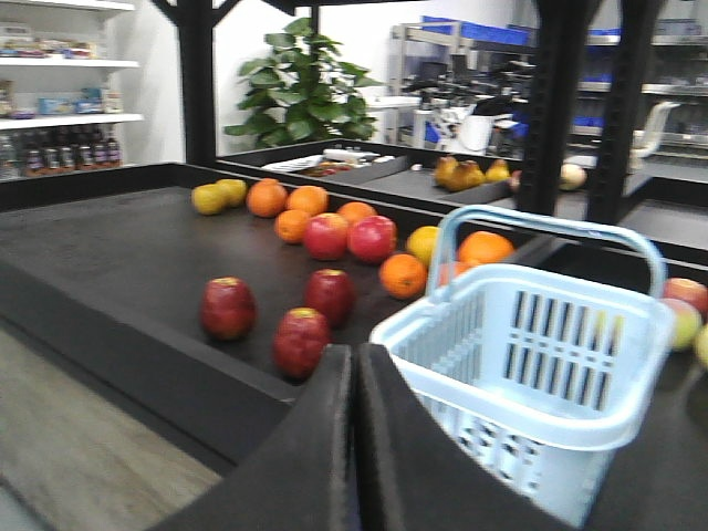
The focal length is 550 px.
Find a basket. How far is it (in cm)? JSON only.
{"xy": [534, 364], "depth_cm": 61.2}
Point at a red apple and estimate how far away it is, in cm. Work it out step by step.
Location: (227, 314)
Edges: (228, 277), (228, 339)
Span in pixels = 339 - 277 = 62 px
Physical span ~ 8.1 cm
Depth = focal length * physical span / span in pixels = 550 * 8.1 / 62 = 71.9 cm
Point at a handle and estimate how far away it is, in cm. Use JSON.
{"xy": [579, 229], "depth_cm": 42.5}
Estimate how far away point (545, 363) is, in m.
0.605
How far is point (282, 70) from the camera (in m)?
3.232
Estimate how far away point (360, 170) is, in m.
1.805
